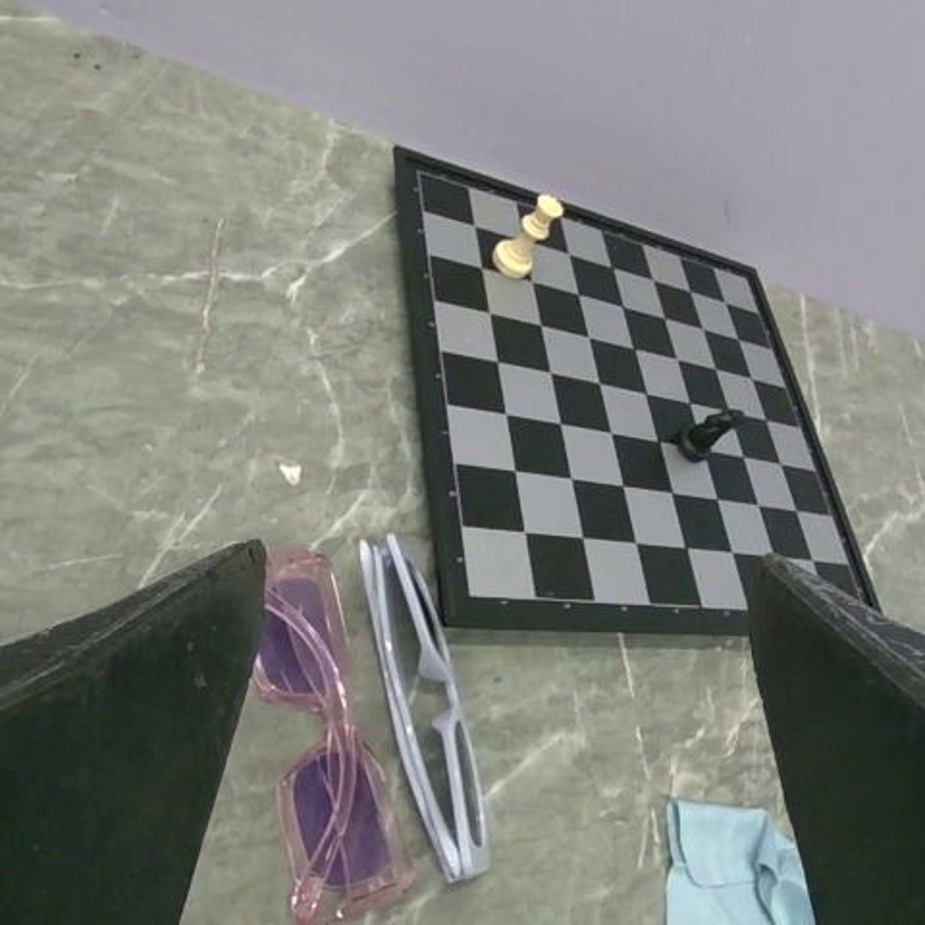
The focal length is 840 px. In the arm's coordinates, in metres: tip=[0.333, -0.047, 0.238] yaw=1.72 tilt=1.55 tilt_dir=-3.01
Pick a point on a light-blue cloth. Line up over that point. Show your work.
Light-blue cloth: at (735, 885)
Going straight down, the gripper lands at: (216, 836)
Error right in the picture ≈ 0.249 m
Error up in the picture ≈ 0.009 m (measured parallel to the ground, though from here the point appears below the landing spot)
Picture right, in the arm's axes = (cos(yaw), sin(yaw)) = (cos(1.72), sin(1.72)) = (-0.149, 0.989)
Picture up, in the arm's axes = (-sin(yaw), cos(yaw)) = (-0.989, -0.149)
Move = error right × picture right + error up × picture up = 0.249 × (-0.149, 0.989) + 0.009 × (-0.989, -0.149) = (-0.046, 0.245) m
Target = tip + move = (0.333, -0.047) + (-0.046, 0.245) = (0.287, 0.198) m
Distance to move = √((-0.046)² + 0.245²) = 0.249 m
Lined up before moving (within 0.02 m)? 0.249 ≥ 0.02, so no
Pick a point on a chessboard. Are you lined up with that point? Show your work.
Chessboard: at (598, 534)
Going straight down, the gripper lands at: (216, 836)
Error right in the picture ≈ 0.157 m
Error up in the picture ≈ 0.169 m
Picture right, in the arm's axes = (cos(yaw), sin(yaw)) = (cos(1.72), sin(1.72)) = (-0.149, 0.989)
Picture up, in the arm's axes = (-sin(yaw), cos(yaw)) = (-0.989, -0.149)
Move = error right × picture right + error up × picture up = 0.157 × (-0.149, 0.989) + 0.169 × (-0.989, -0.149) = (-0.191, 0.130) m
Target = tip + move = (0.333, -0.047) + (-0.191, 0.130) = (0.142, 0.083) m
Distance to move = √((-0.191)² + 0.130²) = 0.231 m
Lined up (within 0.02 m)? 0.231 ≥ 0.02, so no
